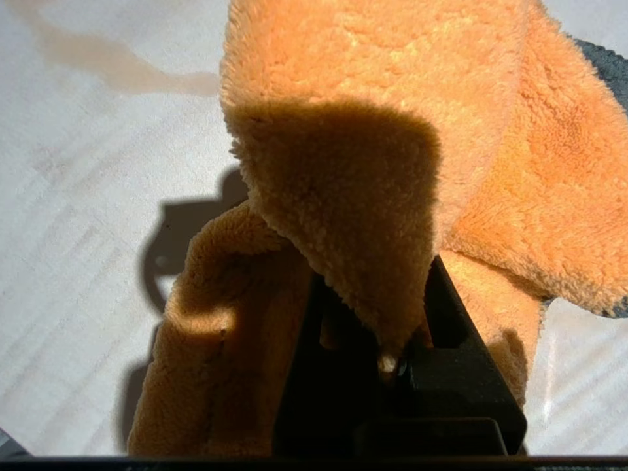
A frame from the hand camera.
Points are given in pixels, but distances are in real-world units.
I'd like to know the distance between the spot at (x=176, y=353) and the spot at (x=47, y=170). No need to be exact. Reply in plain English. Best guess: 4 in.
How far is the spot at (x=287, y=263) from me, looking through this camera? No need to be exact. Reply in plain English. About 4 in from the camera.
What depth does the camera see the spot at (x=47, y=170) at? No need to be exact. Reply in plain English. Around 6 in.
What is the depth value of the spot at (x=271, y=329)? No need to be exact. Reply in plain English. Roughly 4 in from the viewpoint.
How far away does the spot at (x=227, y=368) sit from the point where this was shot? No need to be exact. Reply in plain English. Its depth is about 4 in.
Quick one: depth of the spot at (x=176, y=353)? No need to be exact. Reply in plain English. Roughly 4 in from the viewpoint.
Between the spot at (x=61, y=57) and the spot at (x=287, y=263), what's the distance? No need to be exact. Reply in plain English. About 4 in.
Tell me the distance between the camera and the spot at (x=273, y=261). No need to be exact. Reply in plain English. The camera is 4 in from the spot at (x=273, y=261).
